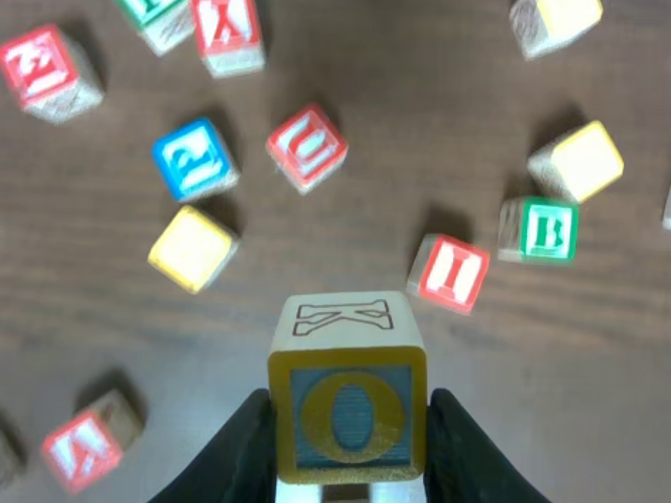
Point <443, 178> lies at roughly twenty-six centimetres from the camera.
Point <443, 178> and point <289, 255> sit about ten centimetres from each other.
The photo places point <581, 116> at a depth of twenty-seven centimetres.
The vector from point <581, 116> to point <640, 207> has a length of six centimetres.
The distance separating point <107, 110> and point <297, 103> is roughly ten centimetres.
The distance between the lens and point <107, 110> is twenty-six centimetres.
